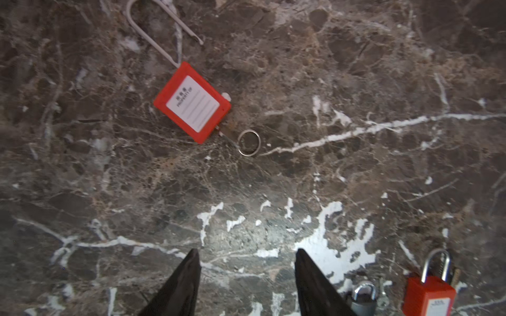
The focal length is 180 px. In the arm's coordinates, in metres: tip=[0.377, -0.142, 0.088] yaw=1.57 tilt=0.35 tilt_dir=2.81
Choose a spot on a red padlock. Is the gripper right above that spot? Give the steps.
Red padlock: pixel (429, 297)
Spot straight below the gripper: (234, 202)
Gap right in the image ≈ 0.209 m
Gap up in the image ≈ -0.106 m
Image right, in the arm's axes = (cos(yaw), sin(yaw)) = (cos(1.57), sin(1.57)) = (0.001, 1.000)
Image up, in the arm's axes = (-sin(yaw), cos(yaw)) = (-1.000, 0.001)
Move = gap right · image right + gap up · image up = 0.209 · (0.001, 1.000) + (-0.106) · (-1.000, 0.001) = (0.106, 0.209) m
Target = tip + move = (0.377, -0.142) + (0.106, 0.209) = (0.483, 0.067) m
Distance to move = √(0.106² + 0.209²) = 0.234 m
Lined up (within 0.02 m)? 0.234 ≥ 0.02, so no
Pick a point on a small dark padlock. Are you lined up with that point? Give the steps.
Small dark padlock: pixel (362, 303)
Spot straight below the gripper: (234, 202)
Gap right in the image ≈ 0.140 m
Gap up in the image ≈ -0.114 m
Image right, in the arm's axes = (cos(yaw), sin(yaw)) = (cos(1.57), sin(1.57)) = (0.001, 1.000)
Image up, in the arm's axes = (-sin(yaw), cos(yaw)) = (-1.000, 0.001)
Move = gap right · image right + gap up · image up = 0.140 · (0.001, 1.000) + (-0.114) · (-1.000, 0.001) = (0.114, 0.140) m
Target = tip + move = (0.377, -0.142) + (0.114, 0.140) = (0.491, -0.002) m
Distance to move = √(0.114² + 0.140²) = 0.181 m
Lined up (within 0.02 m)? 0.181 ≥ 0.02, so no
